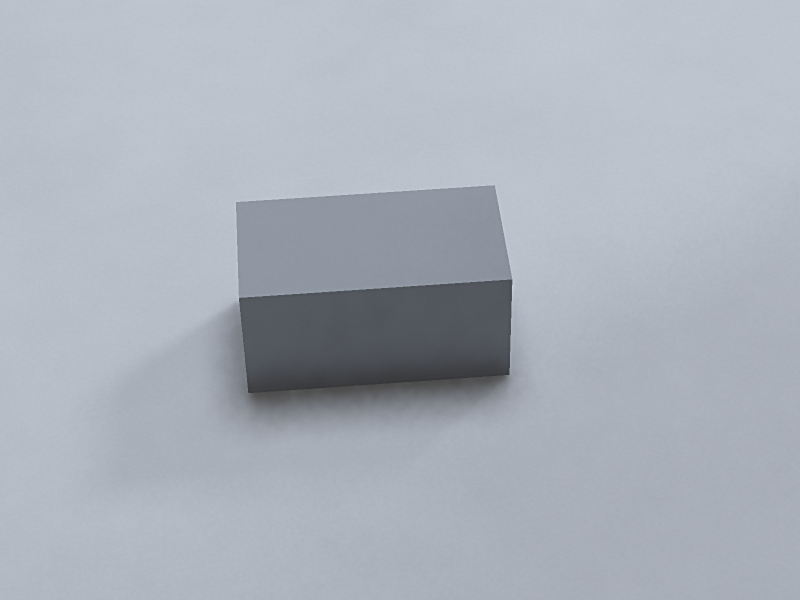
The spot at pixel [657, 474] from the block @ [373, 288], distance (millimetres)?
It comes to 73mm.
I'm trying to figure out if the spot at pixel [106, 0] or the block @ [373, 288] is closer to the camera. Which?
It looks like the block @ [373, 288] is nearer.
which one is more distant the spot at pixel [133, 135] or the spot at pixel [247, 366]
The spot at pixel [133, 135] is the more distant one.
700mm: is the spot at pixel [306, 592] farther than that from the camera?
Nope.
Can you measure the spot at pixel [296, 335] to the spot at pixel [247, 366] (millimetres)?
Around 14mm.
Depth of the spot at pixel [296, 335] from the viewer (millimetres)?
Somewhere near 425mm.
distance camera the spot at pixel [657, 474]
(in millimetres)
Approximately 416mm.
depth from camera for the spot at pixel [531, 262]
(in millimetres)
467mm.
